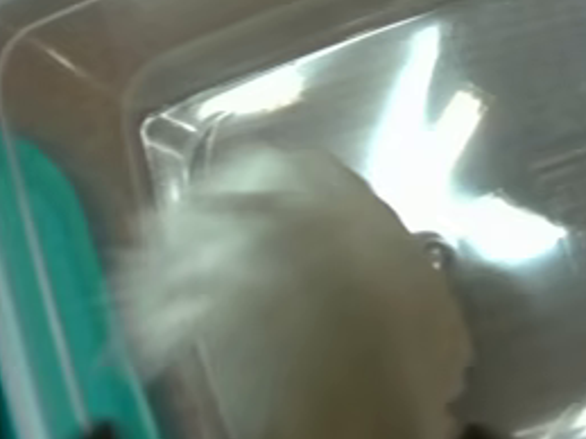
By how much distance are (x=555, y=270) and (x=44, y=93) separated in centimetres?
16.7

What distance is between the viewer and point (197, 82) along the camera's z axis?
0.255 m

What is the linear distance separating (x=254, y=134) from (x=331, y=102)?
0.029 m

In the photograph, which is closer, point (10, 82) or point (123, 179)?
point (10, 82)

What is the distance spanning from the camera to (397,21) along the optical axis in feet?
0.825

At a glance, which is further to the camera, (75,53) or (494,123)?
(494,123)

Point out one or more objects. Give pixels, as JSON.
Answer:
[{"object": "crumpled white napkin", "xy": [304, 354]}]

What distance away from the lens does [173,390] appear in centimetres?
25.2

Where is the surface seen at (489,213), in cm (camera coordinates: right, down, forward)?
(6.5, -0.2, 24.5)

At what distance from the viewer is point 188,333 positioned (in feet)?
0.839

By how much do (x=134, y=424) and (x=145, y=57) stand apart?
0.400 ft

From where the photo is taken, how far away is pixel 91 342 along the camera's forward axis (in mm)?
248

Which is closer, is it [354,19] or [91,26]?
[91,26]

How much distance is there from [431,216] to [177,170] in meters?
0.088

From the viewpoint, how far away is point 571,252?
241mm

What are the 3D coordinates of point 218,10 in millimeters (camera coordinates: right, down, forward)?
(-23, -64, 223)

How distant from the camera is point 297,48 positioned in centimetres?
25.3

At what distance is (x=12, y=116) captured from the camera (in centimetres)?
17.4
